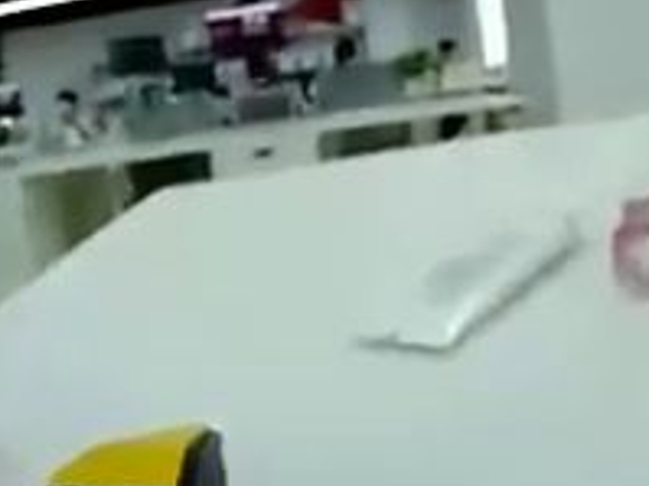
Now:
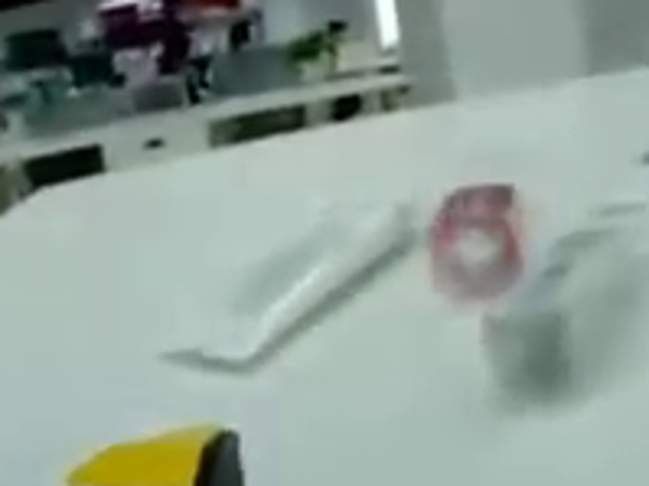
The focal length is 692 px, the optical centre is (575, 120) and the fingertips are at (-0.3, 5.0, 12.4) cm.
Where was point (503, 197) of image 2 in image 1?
out of view
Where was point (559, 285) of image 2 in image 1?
out of view
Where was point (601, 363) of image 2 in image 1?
out of view
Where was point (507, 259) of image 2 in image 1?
out of view
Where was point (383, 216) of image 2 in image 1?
[556, 222]
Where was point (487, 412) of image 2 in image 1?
out of view
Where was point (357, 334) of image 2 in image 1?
[542, 324]
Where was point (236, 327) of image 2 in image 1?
[432, 316]
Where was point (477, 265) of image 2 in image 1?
out of view
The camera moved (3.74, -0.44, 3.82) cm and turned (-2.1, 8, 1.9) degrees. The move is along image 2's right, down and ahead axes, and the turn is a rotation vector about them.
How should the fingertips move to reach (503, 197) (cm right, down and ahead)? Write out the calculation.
In image 1: out of view, so can't triangulate
Depth by eye ~ 34.2 cm
Right of the camera = (x - centre x) * depth / focal length = (503 - 575) * 34.2 / 692 = -3.6 cm
Down from the camera = (y - centre y) * depth / focal length = (197 - 120) * 34.2 / 692 = 3.8 cm
Offset = (right, down, depth) - fingertips = (-3.6, 3.8, 34.2) - (-0.3, 5.0, 12.4) = (-3.3, -1.2, 21.8) cm
Would the fingertips close on that exact spot? no
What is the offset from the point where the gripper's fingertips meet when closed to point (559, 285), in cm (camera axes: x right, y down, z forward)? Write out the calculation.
In image 1: out of view, so can't triangulate
Depth by eye ~ 22.6 cm
Right of the camera = (x - centre x) * depth / focal length = (559 - 575) * 22.6 / 692 = -0.5 cm
Down from the camera = (y - centre y) * depth / focal length = (285 - 120) * 22.6 / 692 = 5.4 cm
Offset = (right, down, depth) - fingertips = (-0.5, 5.4, 22.6) - (-0.3, 5.0, 12.4) = (-0.2, 0.4, 10.2) cm
Would the fingertips close on that exact spot? no
